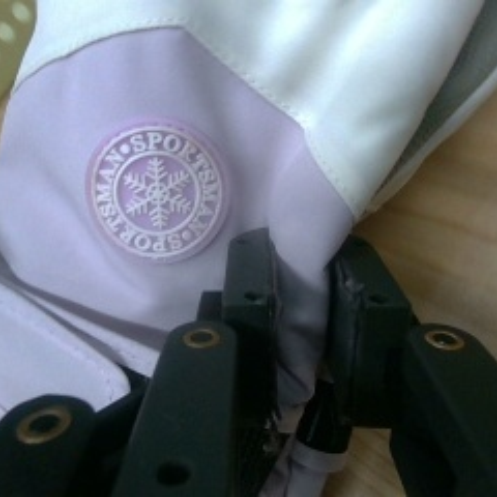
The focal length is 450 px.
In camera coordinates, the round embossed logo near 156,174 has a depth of 9 centimetres.
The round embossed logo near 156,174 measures 3 centimetres across.
